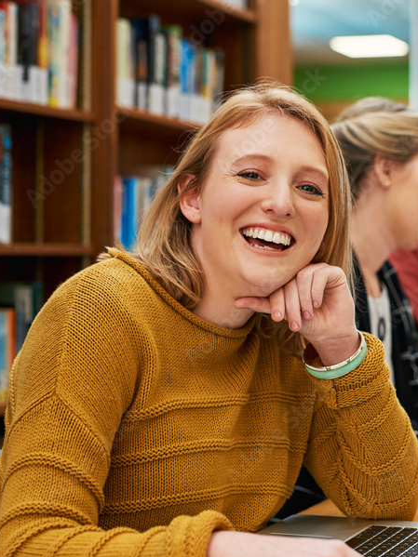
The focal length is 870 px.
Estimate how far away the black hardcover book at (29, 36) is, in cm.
243.8
